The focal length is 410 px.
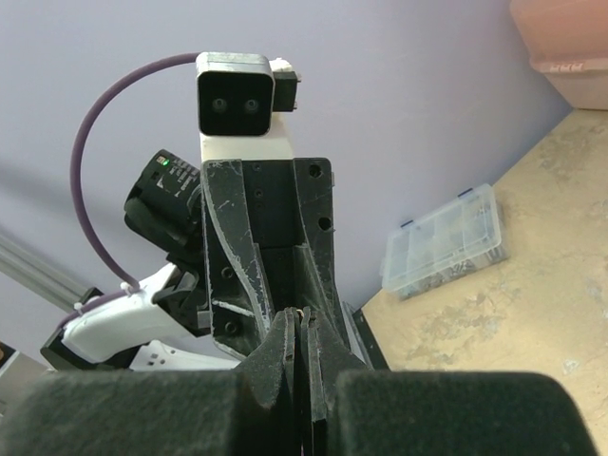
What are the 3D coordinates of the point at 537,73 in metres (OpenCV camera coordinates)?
(0.381, -0.252, 0.667)

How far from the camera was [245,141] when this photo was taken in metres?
0.24

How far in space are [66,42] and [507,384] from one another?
70.7 centimetres

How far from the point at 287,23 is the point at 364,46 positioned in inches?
4.76

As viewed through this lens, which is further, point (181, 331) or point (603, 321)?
point (603, 321)

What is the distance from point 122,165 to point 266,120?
0.49 metres

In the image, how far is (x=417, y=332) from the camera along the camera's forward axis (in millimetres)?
612

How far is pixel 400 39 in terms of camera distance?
0.63m

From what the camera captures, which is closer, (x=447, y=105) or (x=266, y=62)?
(x=266, y=62)

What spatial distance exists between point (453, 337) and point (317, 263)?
16.73 inches

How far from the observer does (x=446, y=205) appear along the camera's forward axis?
0.69 meters

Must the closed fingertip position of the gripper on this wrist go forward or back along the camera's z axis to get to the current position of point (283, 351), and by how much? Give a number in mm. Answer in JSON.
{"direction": "back", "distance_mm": 55}

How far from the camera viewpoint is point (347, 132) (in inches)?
26.78

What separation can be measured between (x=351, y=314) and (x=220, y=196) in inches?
23.71

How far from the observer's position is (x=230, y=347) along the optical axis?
0.687ft

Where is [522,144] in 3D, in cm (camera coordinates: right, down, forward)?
(38.1, -14.4, 71.1)

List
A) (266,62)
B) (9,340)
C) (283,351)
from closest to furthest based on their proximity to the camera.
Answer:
(283,351), (266,62), (9,340)

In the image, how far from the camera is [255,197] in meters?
0.23

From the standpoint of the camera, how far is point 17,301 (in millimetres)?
883

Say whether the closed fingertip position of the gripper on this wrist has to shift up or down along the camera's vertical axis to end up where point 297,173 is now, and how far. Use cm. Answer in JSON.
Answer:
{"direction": "up", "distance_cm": 5.8}

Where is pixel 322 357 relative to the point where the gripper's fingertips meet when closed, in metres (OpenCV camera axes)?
(0.004, 0.000, -0.060)

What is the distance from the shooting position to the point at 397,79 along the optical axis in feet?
2.15

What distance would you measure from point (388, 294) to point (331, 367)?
667mm

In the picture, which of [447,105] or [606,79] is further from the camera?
[447,105]

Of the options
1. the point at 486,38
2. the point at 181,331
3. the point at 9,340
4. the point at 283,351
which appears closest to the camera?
the point at 283,351

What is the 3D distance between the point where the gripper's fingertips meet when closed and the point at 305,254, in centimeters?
5.9

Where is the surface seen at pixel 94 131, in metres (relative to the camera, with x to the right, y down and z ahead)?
(-0.319, -0.147, 0.630)
